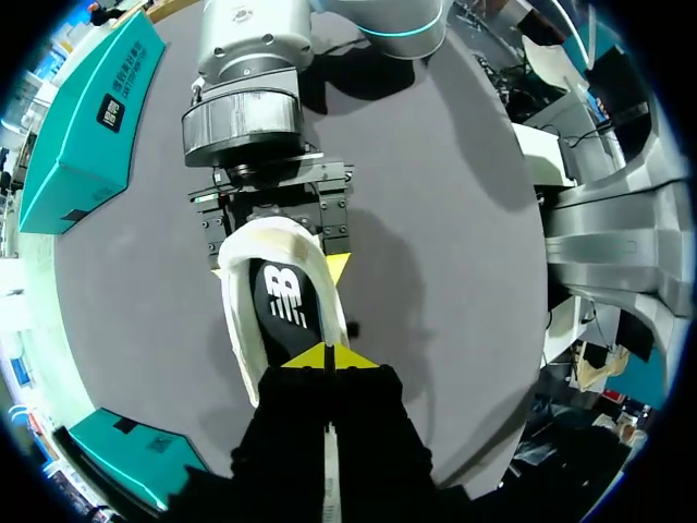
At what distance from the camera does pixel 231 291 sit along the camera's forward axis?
15.5cm

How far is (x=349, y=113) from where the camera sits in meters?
0.239

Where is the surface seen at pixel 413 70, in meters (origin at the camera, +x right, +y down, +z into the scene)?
(0.109, -0.283, 0.243)

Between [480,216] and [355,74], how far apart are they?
252 mm

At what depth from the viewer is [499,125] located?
0.251 m

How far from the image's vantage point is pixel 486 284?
0.250 meters

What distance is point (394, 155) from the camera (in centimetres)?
24.2

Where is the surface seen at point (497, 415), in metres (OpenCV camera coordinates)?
(0.265, 0.262, 0.253)

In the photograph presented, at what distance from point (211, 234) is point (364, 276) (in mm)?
155

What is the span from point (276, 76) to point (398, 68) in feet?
0.790

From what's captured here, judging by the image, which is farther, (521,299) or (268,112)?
(521,299)

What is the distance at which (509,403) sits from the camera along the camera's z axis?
0.255 m

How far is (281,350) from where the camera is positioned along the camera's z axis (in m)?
0.198

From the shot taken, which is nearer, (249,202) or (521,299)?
(249,202)

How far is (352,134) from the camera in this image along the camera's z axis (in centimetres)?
24.0

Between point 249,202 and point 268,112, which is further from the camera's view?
point 249,202

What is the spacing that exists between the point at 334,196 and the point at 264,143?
3.35 inches
